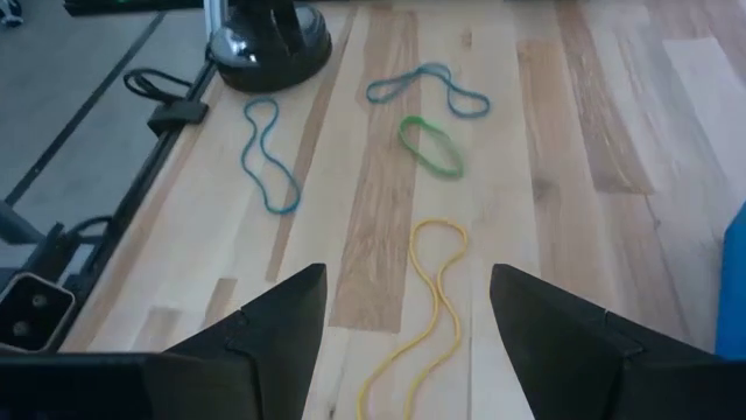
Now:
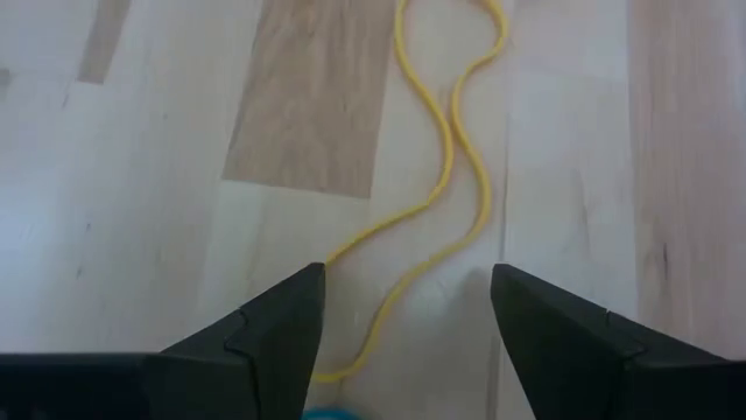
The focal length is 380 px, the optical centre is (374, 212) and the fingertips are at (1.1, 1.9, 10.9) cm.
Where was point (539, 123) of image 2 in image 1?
[486, 287]
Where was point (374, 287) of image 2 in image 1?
[403, 384]
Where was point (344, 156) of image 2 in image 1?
[386, 312]
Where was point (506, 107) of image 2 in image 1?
[467, 281]
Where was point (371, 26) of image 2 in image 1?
[398, 244]
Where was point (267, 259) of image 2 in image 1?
[350, 369]
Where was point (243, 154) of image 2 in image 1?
[338, 313]
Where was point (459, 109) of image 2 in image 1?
[441, 284]
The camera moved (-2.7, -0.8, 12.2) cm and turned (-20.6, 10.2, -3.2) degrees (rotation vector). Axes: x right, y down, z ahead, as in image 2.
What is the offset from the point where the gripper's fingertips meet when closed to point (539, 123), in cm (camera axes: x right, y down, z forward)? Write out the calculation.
Same point in image 1: (486, 287)
Lens distortion: small
Without the rotation = (486, 287) rotated by (20.6, -10.2, 3.2) degrees = (414, 152)
Disparity in x = 414 − 539 = -125 px
Pixels from centre = 414 − 374 = 40 px
Depth = (focal length × move right − pixels from centre × move ahead) ÷ disparity = (380 × (-2.7) − 40 × 12.2) ÷ (-125) = (-1026 − 488) ÷ (-125) = -1514 ÷ (-125) = 12.1 cm
Right of the camera = (x − centre x) × depth ÷ focal length = (539 − 374) × 12.1 ÷ 380 = 5.3 cm
Down from the camera = (y − centre y) × depth ÷ focal length = (123 − 212) × 12.1 ÷ 380 = -2.8 cm
From the fingertips = (right, down, depth) − fingertips = (5.3, -2.8, 12.1) − (1.1, 1.9, 10.9) = (4.2, -4.7, 1.2) cm
Would the fingertips close on that exact spot? no
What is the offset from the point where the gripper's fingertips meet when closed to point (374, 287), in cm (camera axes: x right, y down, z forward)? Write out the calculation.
Same point in image 1: (403, 384)
Lens distortion: small
Without the rotation = (403, 384) rotated by (20.6, -10.2, 3.2) degrees = (330, 236)
Disparity in y = 236 − 287 = -51 px
Pixels from centre = 236 − 212 = 24 px
Depth = (focal length × move down − pixels from centre × move ahead) ÷ disparity = (380 × (-0.8) − 24 × 12.2) ÷ (-51) = (-304 − 292.8) ÷ (-51) = -596.8 ÷ (-51) = 11.7 cm
Right of the camera = (x − centre x) × depth ÷ focal length = (374 − 374) × 11.7 ÷ 380 = 0.0 cm
Down from the camera = (y − centre y) × depth ÷ focal length = (287 − 212) × 11.7 ÷ 380 = 2.3 cm
From the fingertips = (right, down, depth) − fingertips = (0.0, 2.3, 11.7) − (1.1, 1.9, 10.9) = (-1.1, 0.4, 0.8) cm
Would the fingertips close on that exact spot? maybe
